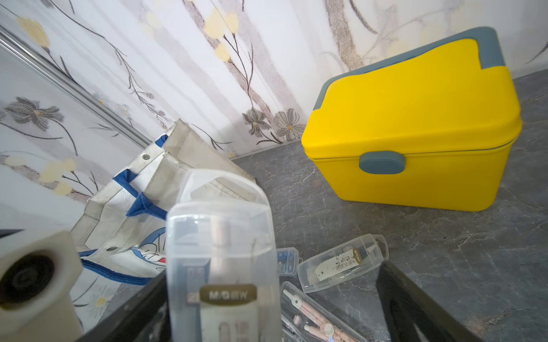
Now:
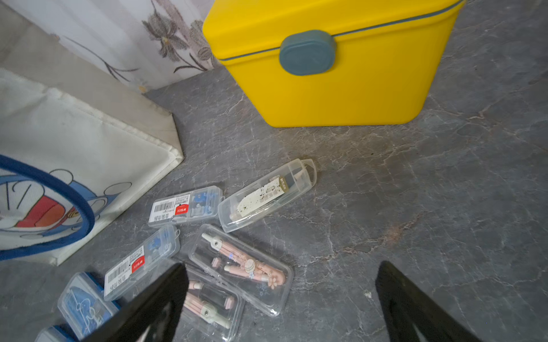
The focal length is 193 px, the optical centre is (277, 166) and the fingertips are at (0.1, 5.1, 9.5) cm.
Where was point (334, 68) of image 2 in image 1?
[404, 171]
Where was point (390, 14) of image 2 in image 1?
[454, 146]
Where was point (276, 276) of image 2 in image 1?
out of view
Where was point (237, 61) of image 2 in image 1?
[322, 160]
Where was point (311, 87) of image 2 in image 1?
[383, 181]
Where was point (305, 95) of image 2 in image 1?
[378, 184]
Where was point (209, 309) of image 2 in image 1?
out of view
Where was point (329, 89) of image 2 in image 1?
[399, 182]
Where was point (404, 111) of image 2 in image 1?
[476, 202]
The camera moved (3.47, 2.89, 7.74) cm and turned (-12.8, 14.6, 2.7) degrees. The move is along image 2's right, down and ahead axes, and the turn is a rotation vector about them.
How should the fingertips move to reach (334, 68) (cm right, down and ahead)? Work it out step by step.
Same point in image 1: (404, 171)
Lens distortion: small, but non-square pixels can throw off triangulation
Depth by eye ≈ 17.4 cm
Right of the camera ≈ 5.2 cm
Down from the camera ≈ -8.2 cm
From the fingertips = (right, down, depth) - fingertips = (5.2, -8.2, 17.4) - (0.1, 5.1, 9.5) = (5.1, -13.3, 7.9) cm
Between the fingers? no
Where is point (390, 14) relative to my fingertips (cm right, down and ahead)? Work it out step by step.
Same point in image 1: (454, 146)
Lens distortion: small
Without the rotation = (454, 146) rotated by (12.8, -14.6, -2.7) degrees = (383, 102)
Parallax in y = 102 - 14 = 88 px
Pixels from centre = 102 - 166 = -64 px
Depth = (focal length × move down - pixels from centre × move ahead) / parallax = (193 × 2.89 - (-64) × 7.74) / 88 = (557.77 - (-495.36)) / 88 = 1053.13 / 88 = 12.0 cm
Right of the camera ≈ 7.1 cm
Down from the camera ≈ -8.9 cm
From the fingertips = (right, down, depth) - fingertips = (7.1, -8.9, 12.0) - (0.1, 5.1, 9.5) = (7.0, -14.0, 2.5) cm
Between the fingers? no
